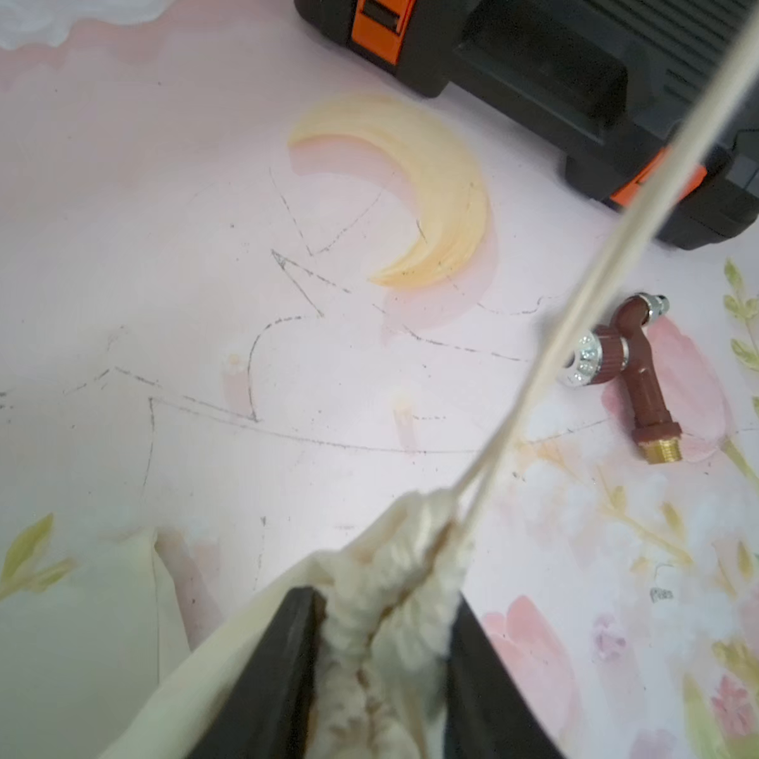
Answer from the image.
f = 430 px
Input: In the approach direction, what's the distance between the fingertips and the black case at [598, 72]?
Output: ~294 millimetres
Input: Check the wrist cam and decide if the hand goes up or down to aim at the black case at [598, 72].
Output: up
Input: tcp to the brown tap along the approach axis, how far
Output: ~178 millimetres
Input: Which side of the fingers is the brown tap on, and how far over?
Output: 148 millimetres to the right
Input: For alignment with the black case at [598, 72], what lateral step should the arm take?
Output: 159 millimetres to the right
